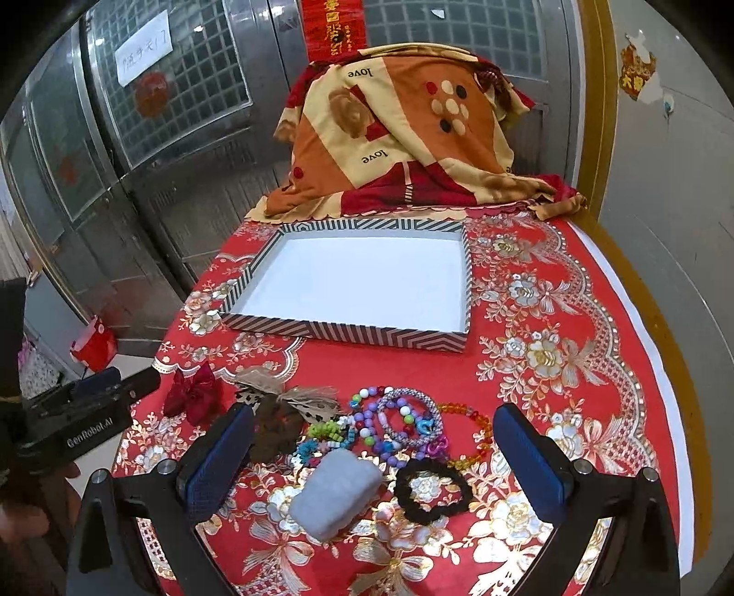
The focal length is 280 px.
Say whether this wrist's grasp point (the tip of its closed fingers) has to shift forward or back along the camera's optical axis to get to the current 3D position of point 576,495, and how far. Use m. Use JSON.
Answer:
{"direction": "back", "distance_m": 0.078}

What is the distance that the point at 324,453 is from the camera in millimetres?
252

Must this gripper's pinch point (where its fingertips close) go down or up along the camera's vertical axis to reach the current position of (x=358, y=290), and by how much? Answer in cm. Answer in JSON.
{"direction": "up", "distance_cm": 8.5}

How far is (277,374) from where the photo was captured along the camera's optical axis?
1.055 ft

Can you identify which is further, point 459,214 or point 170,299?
point 170,299

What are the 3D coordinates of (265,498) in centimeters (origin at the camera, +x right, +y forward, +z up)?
(-10.2, 22.7, -17.0)

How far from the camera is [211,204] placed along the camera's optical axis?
0.861m

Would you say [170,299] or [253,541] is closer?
[253,541]

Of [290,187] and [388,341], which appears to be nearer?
[388,341]

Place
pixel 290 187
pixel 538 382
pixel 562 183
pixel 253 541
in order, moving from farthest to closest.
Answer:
pixel 290 187 → pixel 562 183 → pixel 538 382 → pixel 253 541

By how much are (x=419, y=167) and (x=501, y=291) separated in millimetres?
359

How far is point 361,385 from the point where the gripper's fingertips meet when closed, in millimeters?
171

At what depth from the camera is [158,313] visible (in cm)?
132.6

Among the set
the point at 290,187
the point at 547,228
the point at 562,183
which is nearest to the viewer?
the point at 547,228

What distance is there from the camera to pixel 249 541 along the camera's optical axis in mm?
196

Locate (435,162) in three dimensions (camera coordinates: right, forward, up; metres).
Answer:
(0.136, 0.510, 0.339)

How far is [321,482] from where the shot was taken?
0.205 meters

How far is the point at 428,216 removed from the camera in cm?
50.4

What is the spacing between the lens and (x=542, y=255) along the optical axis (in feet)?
1.292

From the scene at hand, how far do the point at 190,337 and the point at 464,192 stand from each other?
57.8cm

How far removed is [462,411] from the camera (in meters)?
0.258

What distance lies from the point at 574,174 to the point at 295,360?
92.8 cm

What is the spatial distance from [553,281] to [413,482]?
33.7cm

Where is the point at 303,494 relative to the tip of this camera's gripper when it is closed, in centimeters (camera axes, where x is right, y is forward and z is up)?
(-5.7, 7.2, -10.5)

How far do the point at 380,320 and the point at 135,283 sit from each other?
1.509 m

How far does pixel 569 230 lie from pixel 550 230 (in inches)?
1.98

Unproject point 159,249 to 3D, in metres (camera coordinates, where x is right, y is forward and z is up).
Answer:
(-0.975, 1.013, 0.354)
